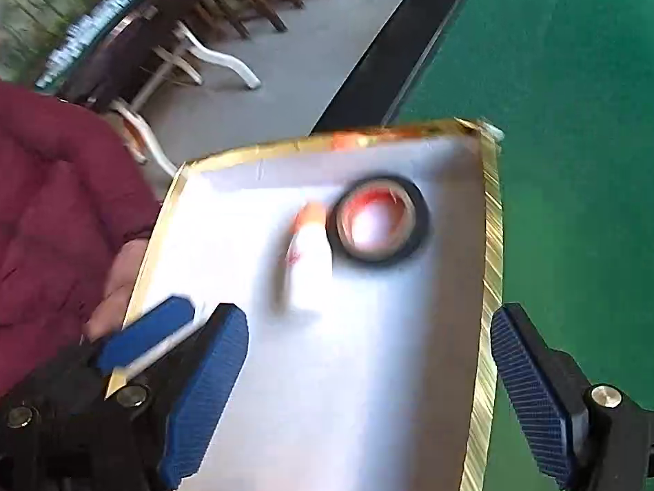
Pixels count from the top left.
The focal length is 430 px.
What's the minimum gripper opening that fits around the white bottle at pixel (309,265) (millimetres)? The white bottle at pixel (309,265): about 27 mm.
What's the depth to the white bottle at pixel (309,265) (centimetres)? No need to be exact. Depth: 24 cm.
